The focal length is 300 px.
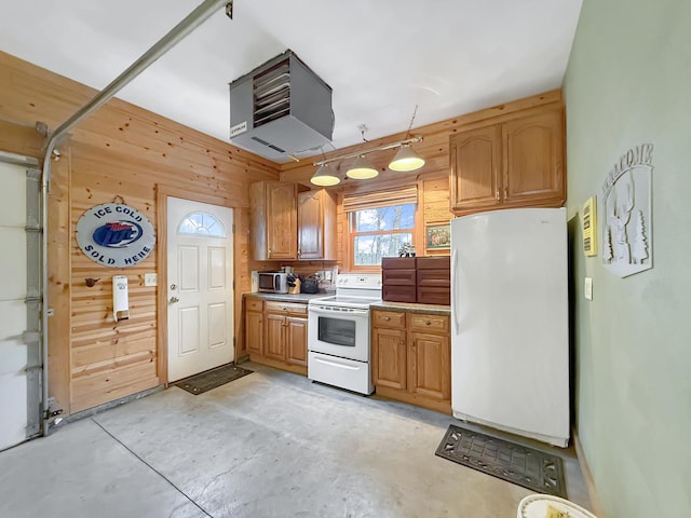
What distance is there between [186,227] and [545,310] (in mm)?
3569

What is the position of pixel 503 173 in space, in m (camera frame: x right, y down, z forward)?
(1.36, -0.74, 2.55)

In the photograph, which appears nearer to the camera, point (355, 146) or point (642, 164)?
point (642, 164)

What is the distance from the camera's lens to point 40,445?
7.13 ft

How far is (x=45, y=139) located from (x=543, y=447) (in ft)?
14.6

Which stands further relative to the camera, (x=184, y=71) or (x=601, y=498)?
(x=184, y=71)

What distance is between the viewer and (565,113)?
7.84ft

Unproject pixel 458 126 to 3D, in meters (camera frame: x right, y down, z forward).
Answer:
(1.20, -1.41, 3.17)

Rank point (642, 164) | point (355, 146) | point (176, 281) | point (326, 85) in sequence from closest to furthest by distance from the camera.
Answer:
point (642, 164)
point (326, 85)
point (176, 281)
point (355, 146)

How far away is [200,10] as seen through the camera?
1.25 m

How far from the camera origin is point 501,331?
7.32 ft

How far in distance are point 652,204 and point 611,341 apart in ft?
2.46

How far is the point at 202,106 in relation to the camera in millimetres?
2928

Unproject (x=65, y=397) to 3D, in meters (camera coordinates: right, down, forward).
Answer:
(-2.32, 1.15, 2.46)

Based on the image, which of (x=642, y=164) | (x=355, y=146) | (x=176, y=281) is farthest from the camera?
(x=355, y=146)

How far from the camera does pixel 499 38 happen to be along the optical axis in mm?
2061

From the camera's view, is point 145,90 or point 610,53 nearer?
point 610,53

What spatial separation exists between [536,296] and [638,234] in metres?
1.28

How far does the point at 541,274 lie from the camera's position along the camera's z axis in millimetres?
2125

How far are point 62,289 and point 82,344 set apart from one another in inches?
20.1

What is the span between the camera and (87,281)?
8.54 ft

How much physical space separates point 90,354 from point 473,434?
3.31 m

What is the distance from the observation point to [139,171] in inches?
117
